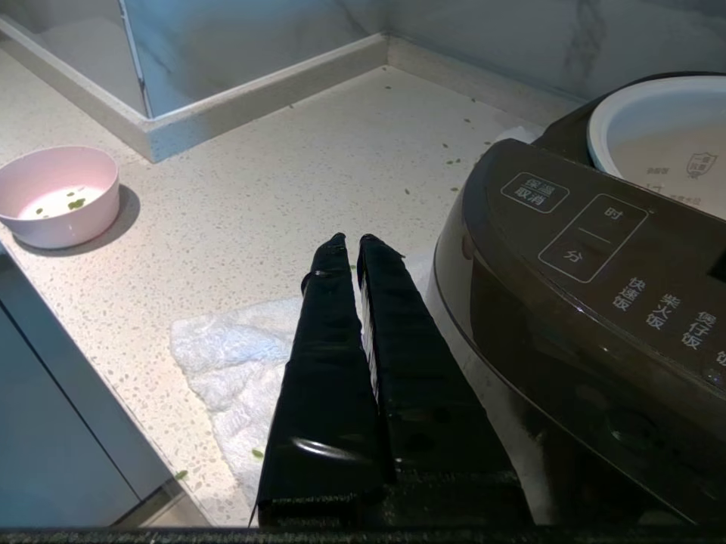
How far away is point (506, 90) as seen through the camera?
65.3 centimetres

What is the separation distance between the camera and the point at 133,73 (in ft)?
1.567

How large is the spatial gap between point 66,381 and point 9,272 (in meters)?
0.213

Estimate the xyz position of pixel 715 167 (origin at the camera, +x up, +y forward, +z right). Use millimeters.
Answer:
(77, 380, 258)

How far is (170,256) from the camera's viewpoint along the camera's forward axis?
0.426 m

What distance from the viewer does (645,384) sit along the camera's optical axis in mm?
145

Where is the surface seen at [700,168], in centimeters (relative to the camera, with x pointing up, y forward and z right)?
(7.7, 38.4, 25.0)

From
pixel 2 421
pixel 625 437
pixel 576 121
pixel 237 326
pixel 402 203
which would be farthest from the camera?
pixel 2 421

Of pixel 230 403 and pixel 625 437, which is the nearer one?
pixel 625 437

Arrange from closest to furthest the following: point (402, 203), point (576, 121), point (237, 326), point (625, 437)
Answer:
point (625, 437) → point (576, 121) → point (237, 326) → point (402, 203)

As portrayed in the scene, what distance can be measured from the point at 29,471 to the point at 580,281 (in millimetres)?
801

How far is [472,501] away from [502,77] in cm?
67.3

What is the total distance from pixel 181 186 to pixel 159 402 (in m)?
0.256

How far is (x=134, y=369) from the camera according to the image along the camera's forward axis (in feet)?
1.122

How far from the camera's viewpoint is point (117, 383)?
1.092ft

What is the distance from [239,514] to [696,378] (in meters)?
0.245

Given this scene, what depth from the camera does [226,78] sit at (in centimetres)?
56.0

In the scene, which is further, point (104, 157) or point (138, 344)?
point (104, 157)

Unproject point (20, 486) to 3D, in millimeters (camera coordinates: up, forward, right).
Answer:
(-314, 663, -500)

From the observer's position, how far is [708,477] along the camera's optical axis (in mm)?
141

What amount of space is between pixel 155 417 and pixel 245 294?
0.122 meters

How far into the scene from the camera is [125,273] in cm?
40.7

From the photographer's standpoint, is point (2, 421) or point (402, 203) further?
point (2, 421)
